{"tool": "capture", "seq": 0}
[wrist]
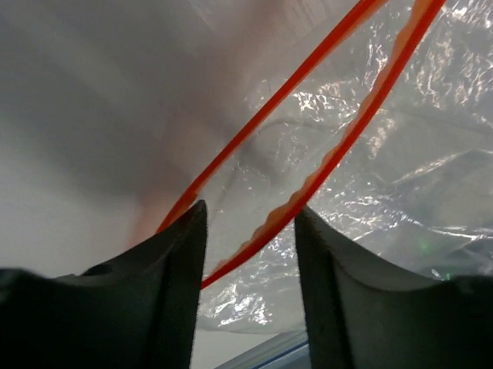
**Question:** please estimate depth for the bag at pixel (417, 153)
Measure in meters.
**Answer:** approximately 0.211 m

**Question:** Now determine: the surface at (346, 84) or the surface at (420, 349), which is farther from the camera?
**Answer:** the surface at (346, 84)

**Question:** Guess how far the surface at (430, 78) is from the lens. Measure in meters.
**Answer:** approximately 0.169 m

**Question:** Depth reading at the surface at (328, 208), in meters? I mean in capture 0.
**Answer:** approximately 0.223 m

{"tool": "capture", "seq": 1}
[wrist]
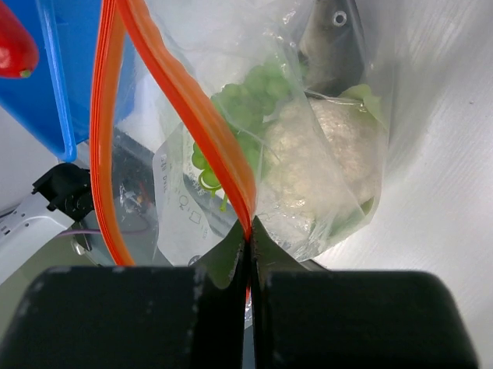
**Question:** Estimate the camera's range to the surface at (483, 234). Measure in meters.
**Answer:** approximately 0.270 m

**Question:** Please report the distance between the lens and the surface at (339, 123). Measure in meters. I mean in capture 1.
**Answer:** approximately 0.248 m

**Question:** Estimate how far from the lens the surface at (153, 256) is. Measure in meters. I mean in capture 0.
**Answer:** approximately 0.088 m

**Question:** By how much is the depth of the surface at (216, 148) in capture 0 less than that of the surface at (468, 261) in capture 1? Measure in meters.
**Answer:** 0.129 m

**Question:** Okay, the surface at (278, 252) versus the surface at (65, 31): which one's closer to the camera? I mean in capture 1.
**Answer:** the surface at (278, 252)

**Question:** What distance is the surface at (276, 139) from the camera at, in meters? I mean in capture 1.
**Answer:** approximately 0.262 m

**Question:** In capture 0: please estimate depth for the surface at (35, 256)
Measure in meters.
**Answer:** approximately 0.170 m

